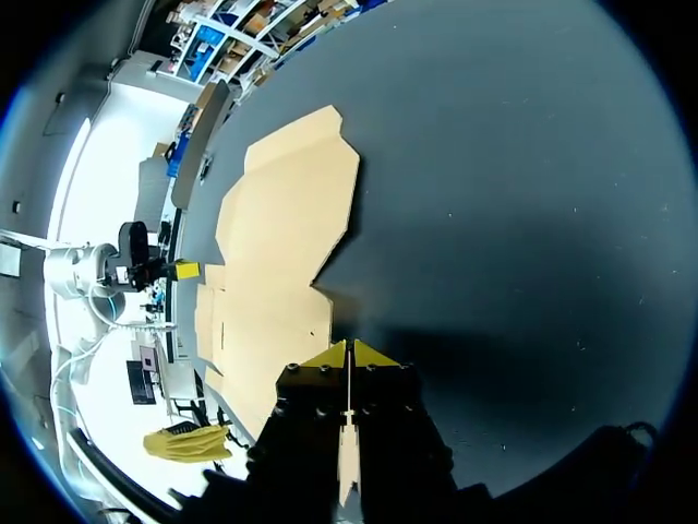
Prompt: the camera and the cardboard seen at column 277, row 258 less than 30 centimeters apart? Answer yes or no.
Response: Yes.

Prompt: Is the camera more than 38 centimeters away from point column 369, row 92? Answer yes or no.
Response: No.

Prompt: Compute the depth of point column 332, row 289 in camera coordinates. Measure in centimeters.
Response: Around 16.9 centimeters.

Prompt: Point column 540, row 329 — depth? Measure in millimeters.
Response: Around 82 millimeters.

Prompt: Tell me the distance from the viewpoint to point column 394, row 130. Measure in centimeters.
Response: Around 15.2 centimeters.

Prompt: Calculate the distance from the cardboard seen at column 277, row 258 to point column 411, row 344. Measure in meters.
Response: Around 0.150 meters.

